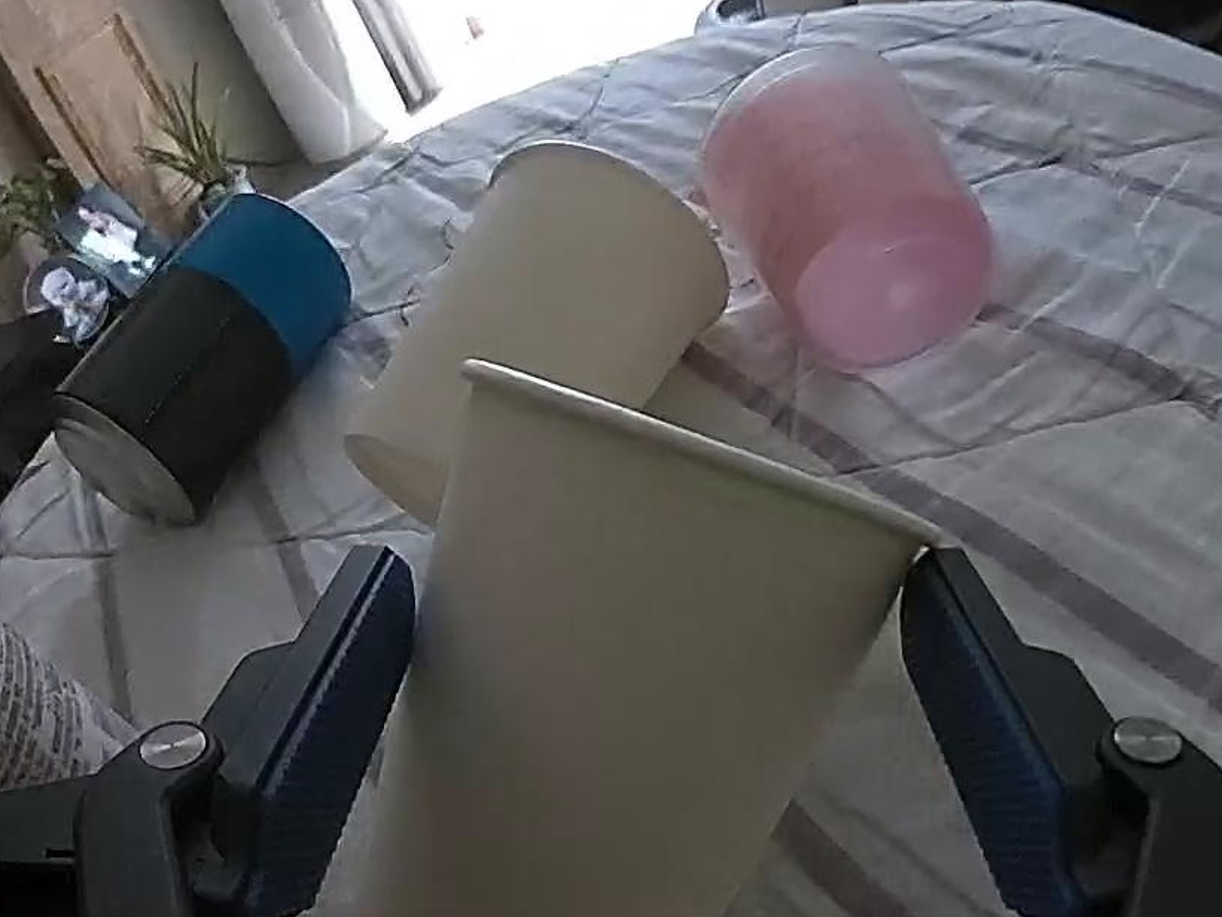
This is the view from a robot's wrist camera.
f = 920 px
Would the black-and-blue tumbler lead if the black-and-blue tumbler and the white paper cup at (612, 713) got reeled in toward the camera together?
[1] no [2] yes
1
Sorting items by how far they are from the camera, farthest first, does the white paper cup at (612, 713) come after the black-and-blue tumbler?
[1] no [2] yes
2
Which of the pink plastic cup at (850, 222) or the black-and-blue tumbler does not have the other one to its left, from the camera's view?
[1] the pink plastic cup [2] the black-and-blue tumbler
2
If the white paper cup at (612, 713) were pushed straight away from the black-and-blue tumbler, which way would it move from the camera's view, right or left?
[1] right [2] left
1
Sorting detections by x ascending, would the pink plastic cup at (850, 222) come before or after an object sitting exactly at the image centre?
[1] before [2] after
2
